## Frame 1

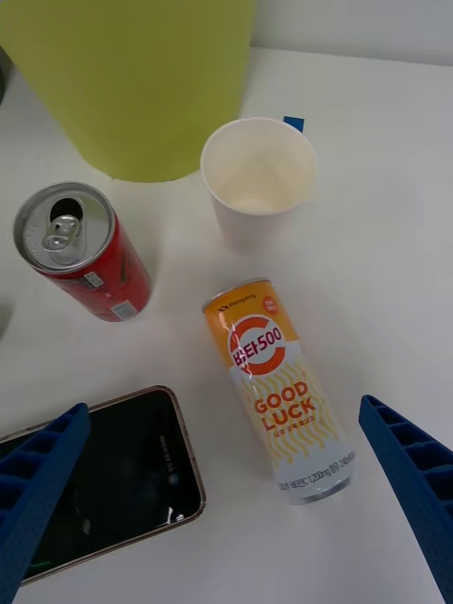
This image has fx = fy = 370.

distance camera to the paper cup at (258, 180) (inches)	11
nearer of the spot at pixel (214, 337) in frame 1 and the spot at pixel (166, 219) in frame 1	spot at pixel (214, 337) in frame 1
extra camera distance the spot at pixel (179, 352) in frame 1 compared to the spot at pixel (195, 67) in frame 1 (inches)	2
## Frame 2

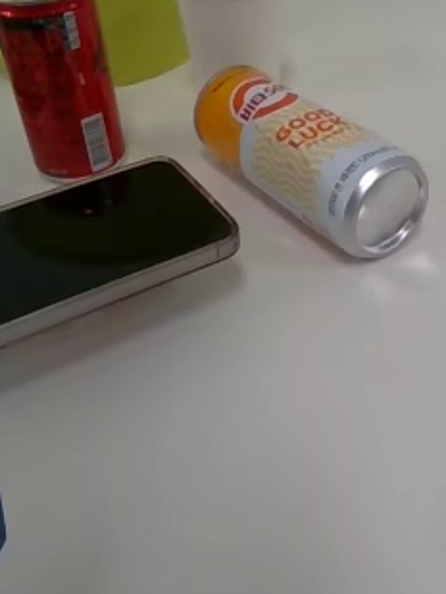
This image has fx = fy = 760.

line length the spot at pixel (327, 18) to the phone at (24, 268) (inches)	15
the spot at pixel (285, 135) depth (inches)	14
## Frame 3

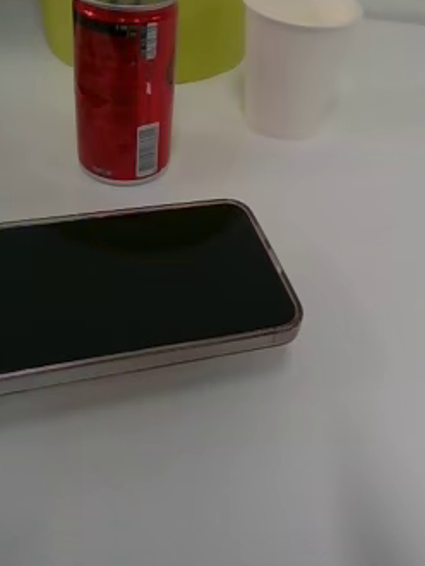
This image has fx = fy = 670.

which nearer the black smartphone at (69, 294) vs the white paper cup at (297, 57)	black smartphone
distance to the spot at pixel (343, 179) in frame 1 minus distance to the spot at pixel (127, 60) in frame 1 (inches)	5
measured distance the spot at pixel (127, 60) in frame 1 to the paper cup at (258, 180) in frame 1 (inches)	5
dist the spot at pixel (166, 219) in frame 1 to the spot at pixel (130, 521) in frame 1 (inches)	9
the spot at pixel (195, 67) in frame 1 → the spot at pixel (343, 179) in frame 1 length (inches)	6
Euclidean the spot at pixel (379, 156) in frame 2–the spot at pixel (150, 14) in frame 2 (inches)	10
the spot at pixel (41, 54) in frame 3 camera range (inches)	19
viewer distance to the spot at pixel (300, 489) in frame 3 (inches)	10
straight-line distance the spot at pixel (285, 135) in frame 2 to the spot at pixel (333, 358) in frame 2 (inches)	4
